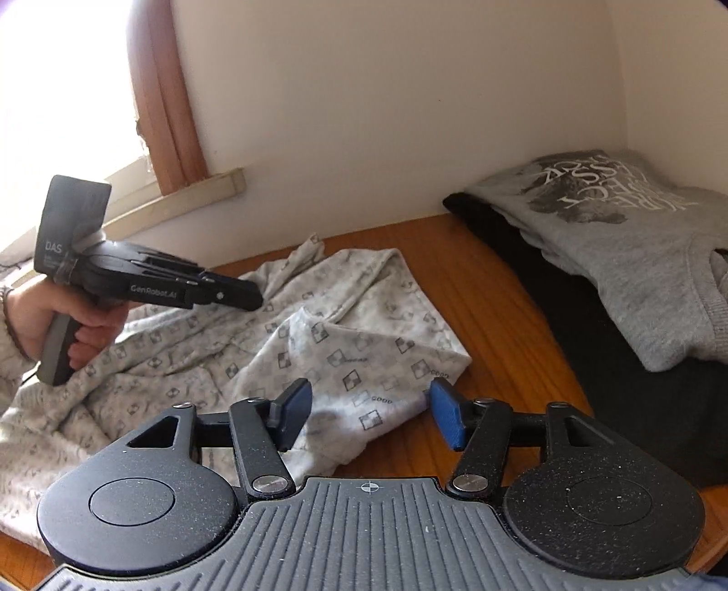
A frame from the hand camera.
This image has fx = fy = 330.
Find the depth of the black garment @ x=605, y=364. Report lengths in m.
0.141 m

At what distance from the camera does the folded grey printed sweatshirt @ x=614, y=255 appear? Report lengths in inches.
6.5 in

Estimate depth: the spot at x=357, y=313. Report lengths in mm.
238 mm

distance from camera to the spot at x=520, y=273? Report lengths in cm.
24.9 cm

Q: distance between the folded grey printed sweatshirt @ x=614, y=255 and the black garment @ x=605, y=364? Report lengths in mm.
70 mm

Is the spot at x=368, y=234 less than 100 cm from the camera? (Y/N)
Y

